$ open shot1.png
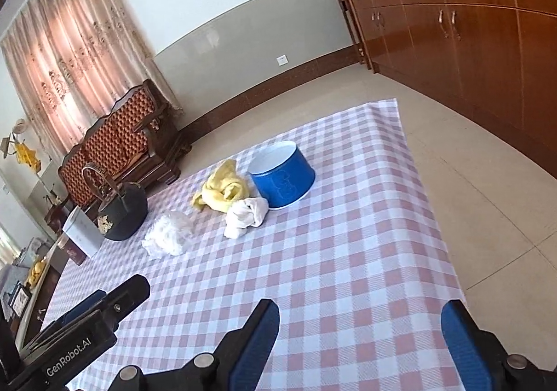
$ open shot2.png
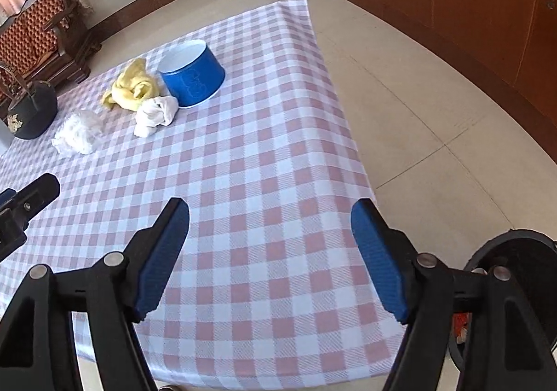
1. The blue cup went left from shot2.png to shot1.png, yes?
no
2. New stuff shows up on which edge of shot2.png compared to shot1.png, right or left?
right
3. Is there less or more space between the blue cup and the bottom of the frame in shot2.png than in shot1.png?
more
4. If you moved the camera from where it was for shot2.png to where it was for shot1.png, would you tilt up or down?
up
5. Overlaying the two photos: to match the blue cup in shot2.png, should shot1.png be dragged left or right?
left
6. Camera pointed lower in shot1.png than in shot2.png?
no
